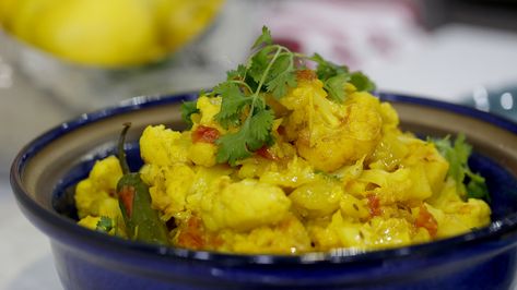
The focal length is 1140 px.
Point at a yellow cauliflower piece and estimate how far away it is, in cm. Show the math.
Location: (243, 205)
Endpoints: (200, 208), (290, 202)
Apparent span = √((290 - 200)² + (208 - 202)²) = 90 px
Physical span ≈ 3.8 cm
Distance from the camera = focal length × physical span / apparent span = 1140 × 3.8 / 90 = 48.1 cm
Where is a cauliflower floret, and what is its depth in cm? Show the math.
Location: (332, 125)
Endpoints: (282, 104), (379, 139)
Apparent span = √((379 - 282)² + (139 - 104)²) = 103 px
Physical span ≈ 4.8 cm
Distance from the camera = focal length × physical span / apparent span = 1140 × 4.8 / 103 = 53.1 cm
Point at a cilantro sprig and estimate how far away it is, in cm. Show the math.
Location: (260, 85)
Endpoints: (190, 124), (328, 61)
Apparent span = √((328 - 190)² + (124 - 61)²) = 152 px
Physical span ≈ 7.1 cm
Distance from the camera = focal length × physical span / apparent span = 1140 × 7.1 / 152 = 53.2 cm
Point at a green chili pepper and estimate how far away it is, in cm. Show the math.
Location: (138, 203)
Endpoints: (124, 124), (151, 242)
Apparent span = √((151 - 124)² + (242 - 124)²) = 121 px
Physical span ≈ 5.7 cm
Distance from the camera = focal length × physical span / apparent span = 1140 × 5.7 / 121 = 53.7 cm
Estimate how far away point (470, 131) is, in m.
0.619
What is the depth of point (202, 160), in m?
0.527
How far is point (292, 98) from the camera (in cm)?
53.2
